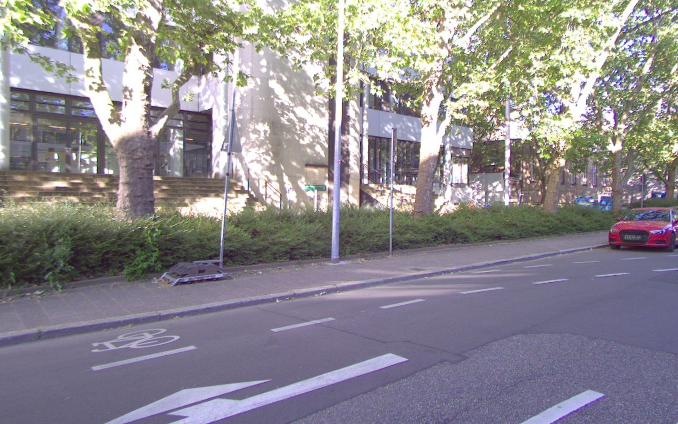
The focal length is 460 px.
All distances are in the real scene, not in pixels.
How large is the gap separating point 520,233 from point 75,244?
47.6 feet

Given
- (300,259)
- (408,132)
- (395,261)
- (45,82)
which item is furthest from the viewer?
(408,132)

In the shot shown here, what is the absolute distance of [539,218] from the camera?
18.5 metres

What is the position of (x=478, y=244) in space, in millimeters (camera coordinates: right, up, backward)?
(4435, -993, -14659)

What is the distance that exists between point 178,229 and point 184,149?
1651cm

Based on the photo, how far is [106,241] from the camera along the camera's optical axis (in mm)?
7520

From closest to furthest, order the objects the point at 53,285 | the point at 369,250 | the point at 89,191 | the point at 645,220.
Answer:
1. the point at 53,285
2. the point at 369,250
3. the point at 89,191
4. the point at 645,220

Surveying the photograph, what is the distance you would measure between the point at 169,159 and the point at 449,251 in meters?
15.4

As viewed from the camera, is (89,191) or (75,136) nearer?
(89,191)

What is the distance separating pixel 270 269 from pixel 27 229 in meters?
4.30

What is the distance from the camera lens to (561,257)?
13085 millimetres

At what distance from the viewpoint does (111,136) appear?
8425 millimetres

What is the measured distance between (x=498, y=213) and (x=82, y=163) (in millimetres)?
19237

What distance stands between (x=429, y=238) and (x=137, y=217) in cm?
816

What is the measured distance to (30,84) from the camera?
17221 mm

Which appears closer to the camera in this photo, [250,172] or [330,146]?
[250,172]

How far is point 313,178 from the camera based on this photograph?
67.3 ft

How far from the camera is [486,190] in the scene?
46.7m

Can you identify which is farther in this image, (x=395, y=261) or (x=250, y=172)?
(x=250, y=172)

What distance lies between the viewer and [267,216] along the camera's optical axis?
11086 mm

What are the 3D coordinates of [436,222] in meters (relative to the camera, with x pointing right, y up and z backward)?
(2.95, -0.30, -13.90)

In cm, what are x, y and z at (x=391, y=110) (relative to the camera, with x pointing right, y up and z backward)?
(355, 664, -3092)

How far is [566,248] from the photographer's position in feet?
48.3
